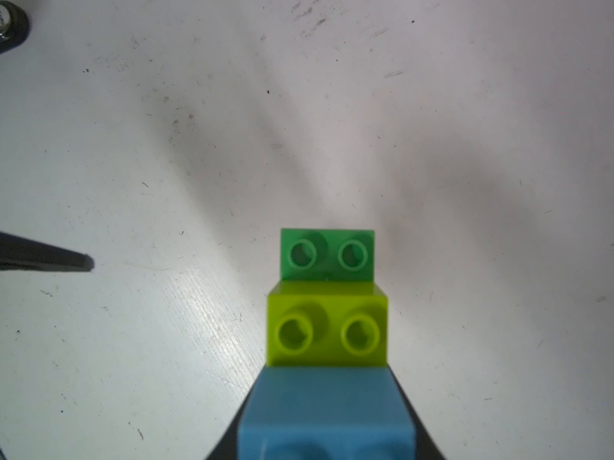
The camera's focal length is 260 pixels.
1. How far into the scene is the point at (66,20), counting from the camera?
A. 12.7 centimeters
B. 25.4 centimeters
B
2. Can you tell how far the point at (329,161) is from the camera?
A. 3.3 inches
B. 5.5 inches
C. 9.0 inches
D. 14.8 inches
C
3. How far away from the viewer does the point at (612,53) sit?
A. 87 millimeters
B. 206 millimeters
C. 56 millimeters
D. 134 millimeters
B
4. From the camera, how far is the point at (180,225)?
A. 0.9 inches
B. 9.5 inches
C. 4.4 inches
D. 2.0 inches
B
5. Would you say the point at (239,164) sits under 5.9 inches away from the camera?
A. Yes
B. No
B
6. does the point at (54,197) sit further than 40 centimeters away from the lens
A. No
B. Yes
A
